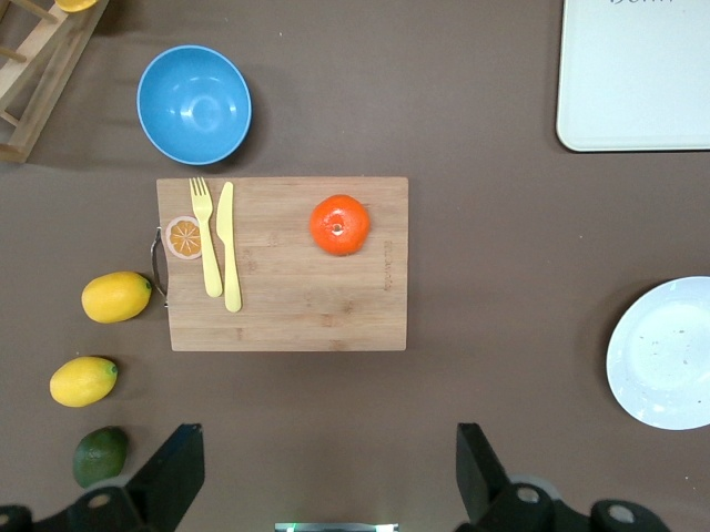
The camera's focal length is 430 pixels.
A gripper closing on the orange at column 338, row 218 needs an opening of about 0.073 m.
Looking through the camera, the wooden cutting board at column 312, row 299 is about 0.586 m away.
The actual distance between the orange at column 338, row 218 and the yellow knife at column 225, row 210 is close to 0.158 m.
